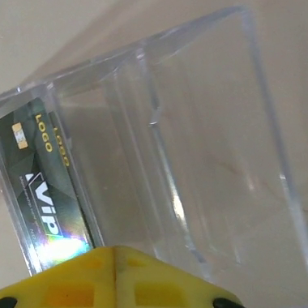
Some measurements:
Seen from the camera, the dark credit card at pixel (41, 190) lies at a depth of 132mm.
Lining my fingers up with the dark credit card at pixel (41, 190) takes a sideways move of 30mm to the left.
